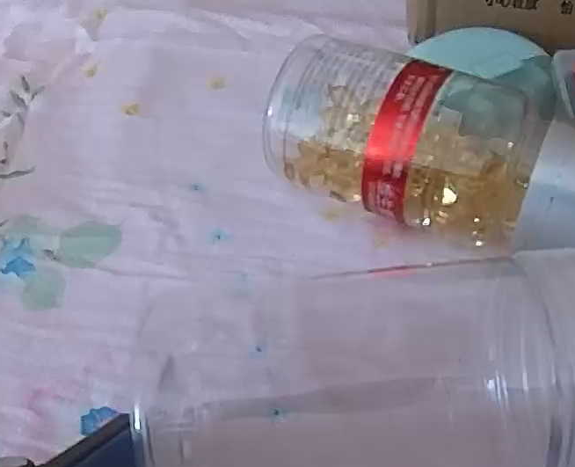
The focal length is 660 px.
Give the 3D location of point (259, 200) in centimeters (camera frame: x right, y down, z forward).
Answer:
(-0.8, -1.0, 19.9)

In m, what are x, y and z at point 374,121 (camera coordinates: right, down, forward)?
(0.021, -0.028, 0.161)

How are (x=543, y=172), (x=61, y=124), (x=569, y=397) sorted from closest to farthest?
(x=569, y=397) → (x=543, y=172) → (x=61, y=124)

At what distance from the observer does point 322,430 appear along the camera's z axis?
0.114 metres

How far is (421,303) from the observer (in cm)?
12.1

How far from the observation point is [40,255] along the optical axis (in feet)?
0.630

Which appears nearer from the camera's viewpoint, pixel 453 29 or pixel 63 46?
pixel 453 29

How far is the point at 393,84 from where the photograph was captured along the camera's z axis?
0.162m

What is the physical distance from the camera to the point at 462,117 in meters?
0.155

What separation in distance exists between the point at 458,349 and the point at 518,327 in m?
0.012

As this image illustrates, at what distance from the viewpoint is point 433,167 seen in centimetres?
15.7

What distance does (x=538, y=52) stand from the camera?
8.21 inches

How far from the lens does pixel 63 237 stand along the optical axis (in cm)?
19.6

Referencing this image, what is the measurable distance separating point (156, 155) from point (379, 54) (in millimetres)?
85

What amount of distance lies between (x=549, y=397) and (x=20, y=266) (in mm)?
154

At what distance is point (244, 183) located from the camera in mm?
205

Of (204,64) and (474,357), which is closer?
(474,357)

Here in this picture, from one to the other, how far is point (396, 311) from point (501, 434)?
0.098 feet

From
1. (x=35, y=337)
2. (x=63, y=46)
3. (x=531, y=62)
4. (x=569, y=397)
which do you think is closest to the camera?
(x=569, y=397)

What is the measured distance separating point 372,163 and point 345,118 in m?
0.014

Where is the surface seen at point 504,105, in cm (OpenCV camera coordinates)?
(5.3, -3.3, 15.6)

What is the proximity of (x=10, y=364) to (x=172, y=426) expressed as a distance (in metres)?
0.075

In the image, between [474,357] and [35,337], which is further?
[35,337]
